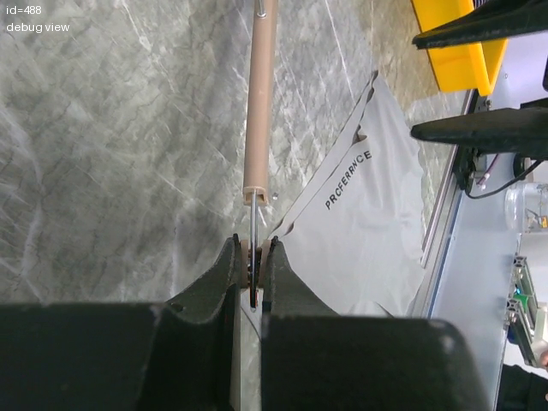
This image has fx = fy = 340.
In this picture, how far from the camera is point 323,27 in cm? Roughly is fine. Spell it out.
Twenty-nine centimetres.
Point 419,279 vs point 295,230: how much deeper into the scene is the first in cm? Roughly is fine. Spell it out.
Seventeen centimetres.
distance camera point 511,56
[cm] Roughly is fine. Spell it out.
Seventy-one centimetres.
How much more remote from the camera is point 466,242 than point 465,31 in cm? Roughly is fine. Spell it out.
Forty-three centimetres.
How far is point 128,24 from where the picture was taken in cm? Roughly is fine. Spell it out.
Seventeen centimetres.
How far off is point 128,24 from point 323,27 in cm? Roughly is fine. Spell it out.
Seventeen centimetres.
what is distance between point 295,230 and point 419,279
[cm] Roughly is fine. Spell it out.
Twenty-five centimetres.
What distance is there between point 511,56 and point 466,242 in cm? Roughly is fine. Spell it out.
Forty-five centimetres.
